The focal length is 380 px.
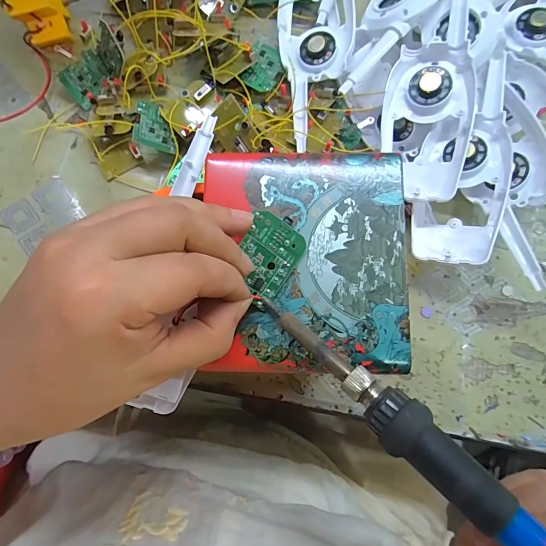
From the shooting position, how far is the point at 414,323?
0.906 ft

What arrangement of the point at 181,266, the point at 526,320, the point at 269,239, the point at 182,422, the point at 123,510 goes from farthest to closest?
the point at 182,422, the point at 526,320, the point at 123,510, the point at 269,239, the point at 181,266

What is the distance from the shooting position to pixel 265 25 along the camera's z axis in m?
0.33

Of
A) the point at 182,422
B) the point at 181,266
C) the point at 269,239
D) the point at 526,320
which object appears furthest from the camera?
the point at 182,422

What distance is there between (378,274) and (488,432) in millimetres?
162

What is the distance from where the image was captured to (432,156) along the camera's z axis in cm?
28.2

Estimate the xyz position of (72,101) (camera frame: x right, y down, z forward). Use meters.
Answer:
(-0.170, -0.146, 0.319)

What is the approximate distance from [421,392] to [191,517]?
17.1 cm

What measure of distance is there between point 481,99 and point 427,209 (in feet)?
0.28

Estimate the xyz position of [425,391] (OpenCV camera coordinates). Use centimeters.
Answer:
(10.8, 8.4, 26.6)

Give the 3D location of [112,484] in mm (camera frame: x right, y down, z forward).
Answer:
(-116, 152, 270)

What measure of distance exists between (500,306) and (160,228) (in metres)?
0.25

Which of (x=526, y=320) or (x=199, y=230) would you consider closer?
(x=199, y=230)

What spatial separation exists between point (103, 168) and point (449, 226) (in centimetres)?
26.9

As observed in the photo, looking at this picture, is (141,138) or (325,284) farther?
(141,138)

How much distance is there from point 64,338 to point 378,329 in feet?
0.45

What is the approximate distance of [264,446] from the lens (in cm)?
33.4

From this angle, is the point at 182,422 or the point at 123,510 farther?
the point at 182,422

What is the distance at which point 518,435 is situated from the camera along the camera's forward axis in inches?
10.19

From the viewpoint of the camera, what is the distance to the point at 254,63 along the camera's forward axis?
29.9cm

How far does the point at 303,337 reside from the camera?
0.556 ft

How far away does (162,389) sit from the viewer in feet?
0.66

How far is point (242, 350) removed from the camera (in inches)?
7.36
